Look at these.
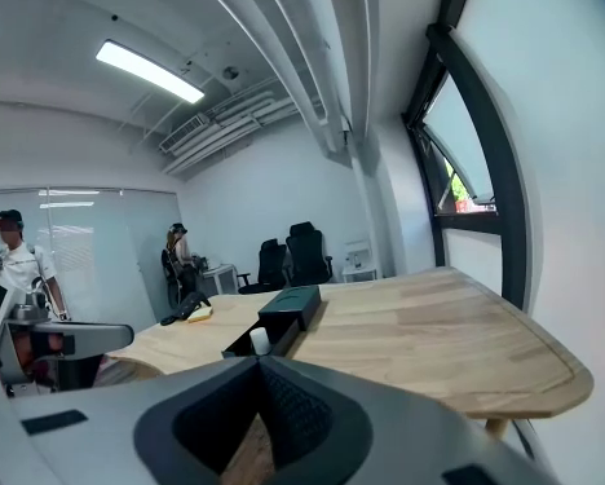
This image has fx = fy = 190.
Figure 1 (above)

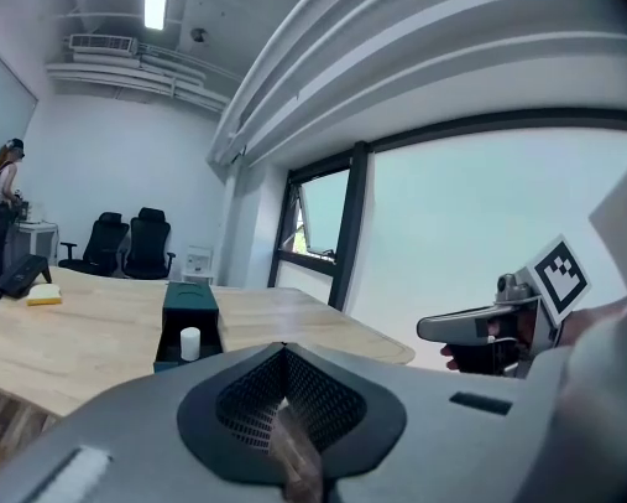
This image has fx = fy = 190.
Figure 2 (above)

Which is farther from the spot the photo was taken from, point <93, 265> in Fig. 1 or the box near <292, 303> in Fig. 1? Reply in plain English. point <93, 265> in Fig. 1
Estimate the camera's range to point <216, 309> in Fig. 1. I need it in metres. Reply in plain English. The camera is 0.90 m from point <216, 309> in Fig. 1.
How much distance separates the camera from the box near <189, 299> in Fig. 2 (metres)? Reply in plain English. About 0.47 m from the camera.
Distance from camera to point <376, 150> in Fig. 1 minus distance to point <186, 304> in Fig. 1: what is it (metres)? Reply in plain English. By about 0.96 m.
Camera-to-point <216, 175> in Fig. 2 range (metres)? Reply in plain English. Roughly 2.43 m.
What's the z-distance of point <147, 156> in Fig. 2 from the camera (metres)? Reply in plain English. The camera is 1.76 m from point <147, 156> in Fig. 2.
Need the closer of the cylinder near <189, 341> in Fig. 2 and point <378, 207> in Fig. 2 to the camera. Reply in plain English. It looks like the cylinder near <189, 341> in Fig. 2 is nearer.
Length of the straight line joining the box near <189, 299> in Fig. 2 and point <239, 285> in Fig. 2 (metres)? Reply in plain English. Around 1.61 m.
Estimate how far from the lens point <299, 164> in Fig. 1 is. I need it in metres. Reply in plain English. It's roughly 2.90 m from the lens.
